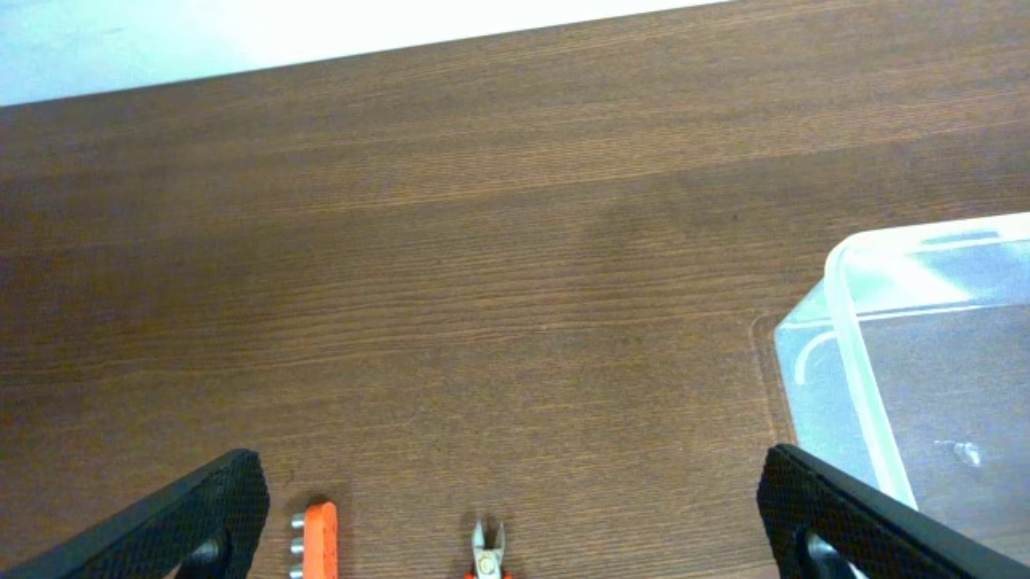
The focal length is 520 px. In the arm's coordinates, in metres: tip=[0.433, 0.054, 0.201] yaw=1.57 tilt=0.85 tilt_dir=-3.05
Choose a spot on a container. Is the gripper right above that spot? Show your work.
Container: pixel (903, 338)
Spot straight below the gripper: (554, 497)
Gap right in the image ≈ 0.202 m
Gap up in the image ≈ 0.085 m
Image right, in the arm's axes = (cos(yaw), sin(yaw)) = (cos(1.57), sin(1.57)) = (0.001, 1.000)
Image up, in the arm's axes = (-sin(yaw), cos(yaw)) = (-1.000, 0.001)
Move = gap right × image right + gap up × image up = 0.202 × (0.001, 1.000) + 0.085 × (-1.000, 0.001) = (-0.085, 0.202) m
Goal = tip + move = (0.433, 0.054) + (-0.085, 0.202) = (0.348, 0.256) m
Length of the move = √((-0.085)² + 0.202²) = 0.219 m
Lined up (within 0.02 m)? 0.219 ≥ 0.02, so no
